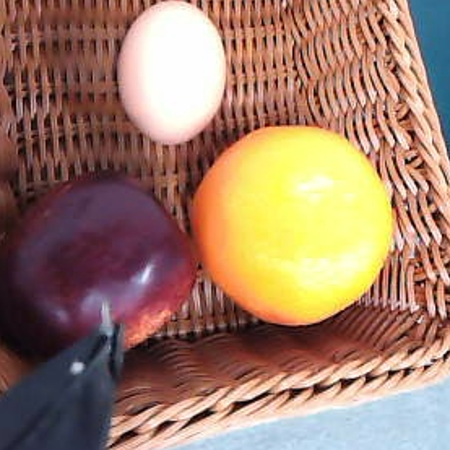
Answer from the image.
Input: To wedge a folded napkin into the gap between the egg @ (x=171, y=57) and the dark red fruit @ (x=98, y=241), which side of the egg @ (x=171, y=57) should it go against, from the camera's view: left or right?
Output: Left
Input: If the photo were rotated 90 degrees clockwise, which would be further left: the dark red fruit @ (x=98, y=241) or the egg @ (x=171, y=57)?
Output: The dark red fruit
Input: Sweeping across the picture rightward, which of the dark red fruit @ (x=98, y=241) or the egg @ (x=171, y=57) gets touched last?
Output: The egg
